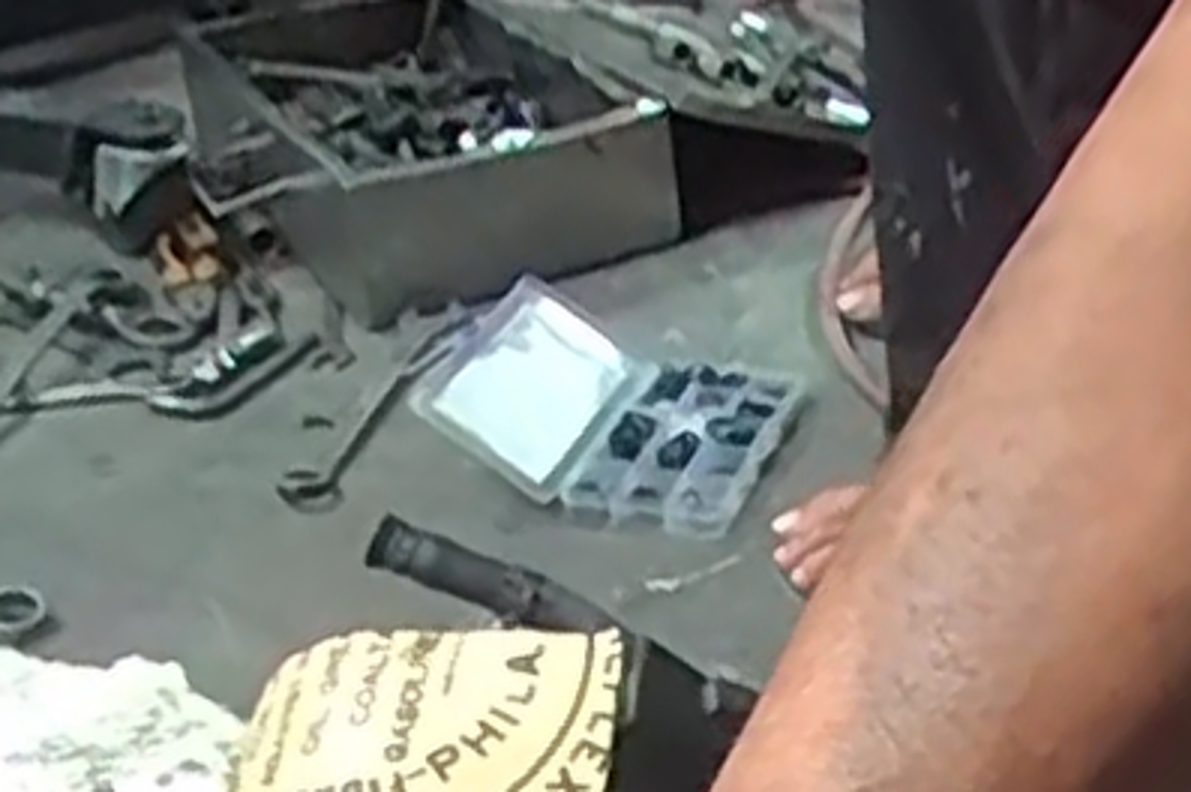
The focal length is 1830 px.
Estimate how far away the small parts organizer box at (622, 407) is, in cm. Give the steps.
Opposite edges: (429, 373), (750, 496)
Actual size ≈ 19.9 cm
Size in the image = √((750 - 429)² + (496 - 373)²) = 344 px
Distance from the camera = focal length · actual size / size in the image = 1830 · 19.9 / 344 = 105.9 cm
